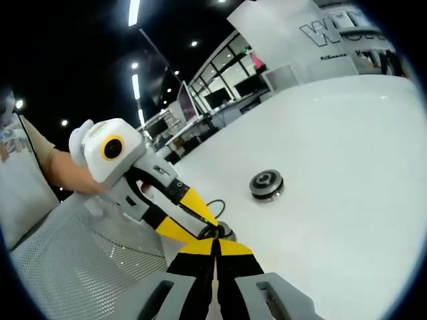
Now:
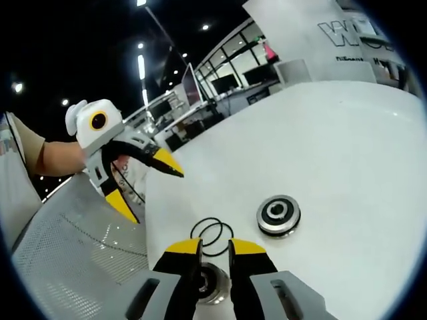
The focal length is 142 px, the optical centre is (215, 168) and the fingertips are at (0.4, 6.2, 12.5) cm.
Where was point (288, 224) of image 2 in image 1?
[272, 186]
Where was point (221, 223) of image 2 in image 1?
[223, 201]
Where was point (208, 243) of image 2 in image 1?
[215, 216]
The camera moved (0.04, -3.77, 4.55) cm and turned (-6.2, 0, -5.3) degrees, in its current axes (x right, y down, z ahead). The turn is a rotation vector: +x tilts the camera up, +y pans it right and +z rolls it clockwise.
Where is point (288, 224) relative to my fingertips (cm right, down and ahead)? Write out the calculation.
Match in image 1: (272, 186)
Lens distortion: too large to triangulate
Estimated depth ≈ 10.1 cm
Right of the camera ≈ 6.1 cm
Down from the camera ≈ 4.8 cm
From the fingertips = (right, down, depth) − fingertips = (6.1, 4.8, 10.1) − (0.4, 6.2, 12.5) = (5.7, -1.4, -2.4) cm
Is that point where the fingertips would close? no
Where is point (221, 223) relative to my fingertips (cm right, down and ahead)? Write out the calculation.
Match in image 1: (223, 201)
Lens distortion: too large to triangulate
Estimated depth ≈ 15.9 cm
Right of the camera ≈ 0.8 cm
Down from the camera ≈ 6.6 cm
From the fingertips = (right, down, depth) − fingertips = (0.8, 6.6, 15.9) − (0.4, 6.2, 12.5) = (0.4, 0.4, 3.4) cm
Is that point where the fingertips would close? no
